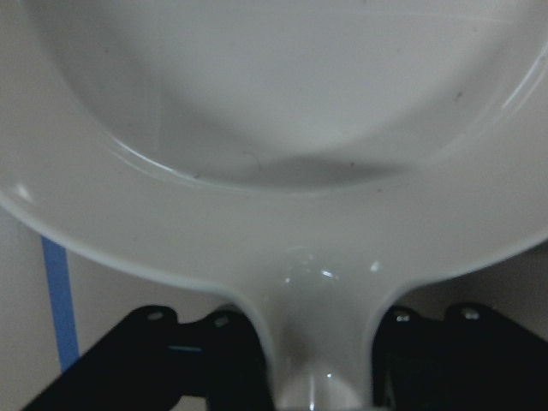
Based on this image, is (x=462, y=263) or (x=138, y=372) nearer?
(x=138, y=372)

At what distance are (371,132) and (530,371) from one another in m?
0.087

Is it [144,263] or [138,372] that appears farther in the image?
[144,263]

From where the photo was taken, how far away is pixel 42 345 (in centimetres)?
17.8

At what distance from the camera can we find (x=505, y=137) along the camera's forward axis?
137 millimetres

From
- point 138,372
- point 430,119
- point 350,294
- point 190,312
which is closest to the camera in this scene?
point 138,372

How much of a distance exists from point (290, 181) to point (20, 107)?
9.3cm

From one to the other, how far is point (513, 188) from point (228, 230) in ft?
0.318

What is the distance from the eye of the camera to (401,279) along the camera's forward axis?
0.403 ft

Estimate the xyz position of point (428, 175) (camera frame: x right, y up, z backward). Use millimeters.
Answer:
(55, 11, -143)

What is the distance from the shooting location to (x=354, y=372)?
0.343 feet

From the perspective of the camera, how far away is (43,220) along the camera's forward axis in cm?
12.4

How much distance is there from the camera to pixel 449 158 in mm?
143

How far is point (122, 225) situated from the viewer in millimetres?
132

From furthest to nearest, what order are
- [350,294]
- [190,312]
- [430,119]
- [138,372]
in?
[190,312] > [430,119] > [350,294] > [138,372]

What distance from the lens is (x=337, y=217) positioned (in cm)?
13.9

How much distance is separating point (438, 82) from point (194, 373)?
122 mm

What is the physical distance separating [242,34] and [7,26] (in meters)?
0.076

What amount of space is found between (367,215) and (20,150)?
0.381 ft

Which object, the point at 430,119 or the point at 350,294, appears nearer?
the point at 350,294

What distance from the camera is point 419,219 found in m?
0.136

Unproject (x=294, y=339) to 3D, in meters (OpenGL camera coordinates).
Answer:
(0.005, -0.038, -0.114)

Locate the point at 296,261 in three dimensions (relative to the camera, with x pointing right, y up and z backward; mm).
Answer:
(7, -18, -129)
